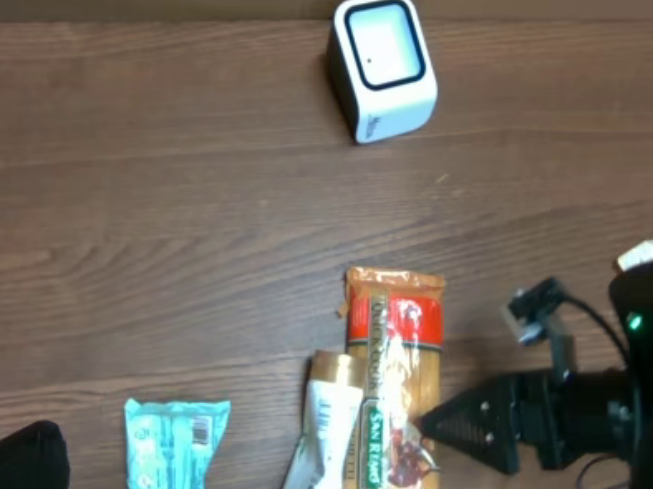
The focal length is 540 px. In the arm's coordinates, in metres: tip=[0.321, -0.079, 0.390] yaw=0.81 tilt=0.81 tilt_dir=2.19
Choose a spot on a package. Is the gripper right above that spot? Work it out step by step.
Package: at (395, 295)
Going straight down, the gripper lands at: (248, 449)
Error right in the picture ≈ 0.127 m
Error up in the picture ≈ 0.139 m
Picture right, in the arm's axes = (cos(yaw), sin(yaw)) = (cos(0.81), sin(0.81)) = (0.689, 0.724)
Picture up, in the arm's axes = (-sin(yaw), cos(yaw)) = (-0.724, 0.689)
Move = error right · picture right + error up · picture up = 0.127 · (0.689, 0.724) + 0.139 · (-0.724, 0.689) = (-0.013, 0.188) m
Goal = tip + move = (0.321, -0.079) + (-0.013, 0.188) = (0.308, 0.109) m
Length of the move = √((-0.013)² + 0.188²) = 0.188 m
Lined up (within 0.02 m)? 0.188 ≥ 0.02, so no
